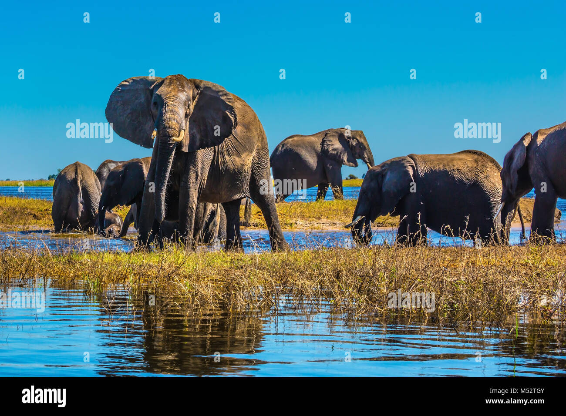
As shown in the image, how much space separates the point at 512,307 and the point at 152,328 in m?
3.10

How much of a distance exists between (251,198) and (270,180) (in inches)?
18.8

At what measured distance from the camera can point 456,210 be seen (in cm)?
1285

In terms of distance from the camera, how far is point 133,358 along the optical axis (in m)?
4.31

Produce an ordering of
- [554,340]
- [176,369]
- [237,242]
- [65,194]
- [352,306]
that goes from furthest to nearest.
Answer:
[65,194] > [237,242] > [352,306] > [554,340] > [176,369]

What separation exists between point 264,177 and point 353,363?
26.4 ft

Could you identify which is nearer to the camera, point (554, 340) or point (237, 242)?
point (554, 340)

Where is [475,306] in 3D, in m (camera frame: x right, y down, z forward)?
(1.64, 0.84, 5.80)

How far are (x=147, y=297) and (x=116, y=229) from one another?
11.3 metres

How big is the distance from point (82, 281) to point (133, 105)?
13.5 ft

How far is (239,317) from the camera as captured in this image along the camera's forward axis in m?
5.87

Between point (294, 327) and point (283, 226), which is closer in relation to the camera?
point (294, 327)

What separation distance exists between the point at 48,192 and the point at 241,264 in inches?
2428

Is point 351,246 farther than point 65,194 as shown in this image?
No

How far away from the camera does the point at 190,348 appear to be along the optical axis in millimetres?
4602

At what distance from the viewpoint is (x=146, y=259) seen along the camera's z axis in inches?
323

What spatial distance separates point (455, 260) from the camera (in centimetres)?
838

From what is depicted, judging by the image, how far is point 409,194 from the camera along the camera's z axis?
12.9 metres

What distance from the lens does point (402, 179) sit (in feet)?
42.2

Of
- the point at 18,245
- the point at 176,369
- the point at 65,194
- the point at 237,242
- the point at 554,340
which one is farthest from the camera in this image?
the point at 65,194

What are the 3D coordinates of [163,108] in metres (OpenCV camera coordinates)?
(-1.72, -1.44, 9.84)

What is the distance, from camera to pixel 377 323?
5.64 m

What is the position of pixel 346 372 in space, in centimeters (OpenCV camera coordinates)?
(38, 97, 405)
